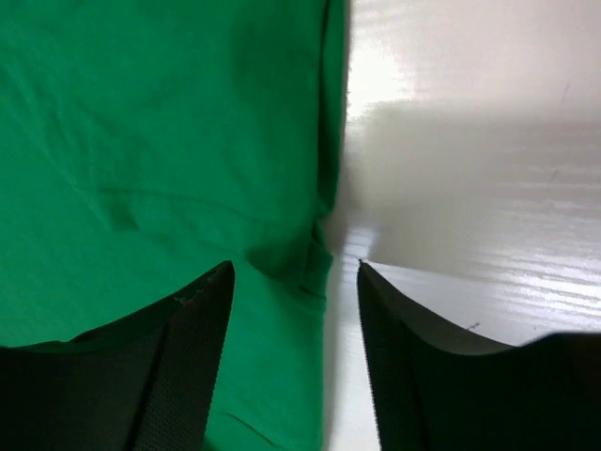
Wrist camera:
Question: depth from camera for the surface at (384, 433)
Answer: about 3.8 in

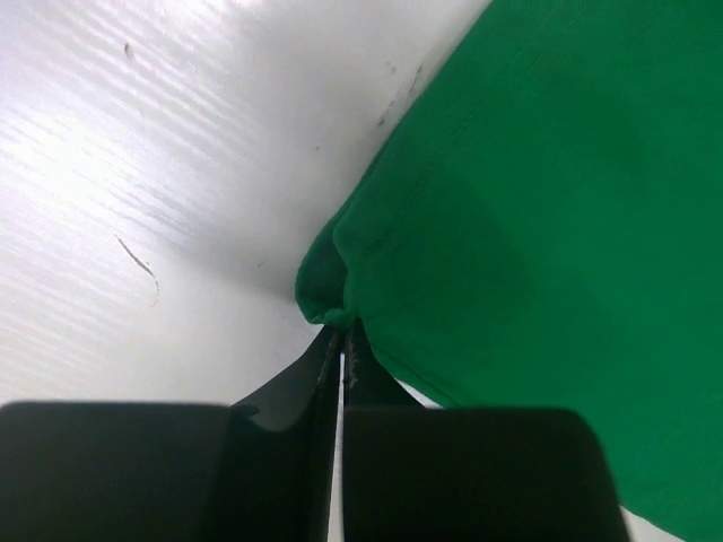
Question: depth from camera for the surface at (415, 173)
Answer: about 5.3 in

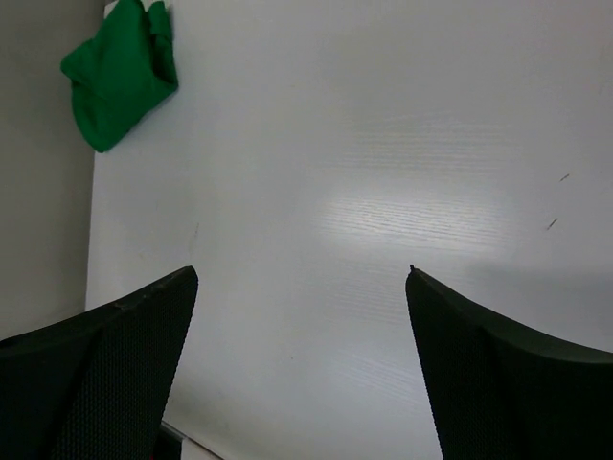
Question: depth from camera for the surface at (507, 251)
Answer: about 12.2 in

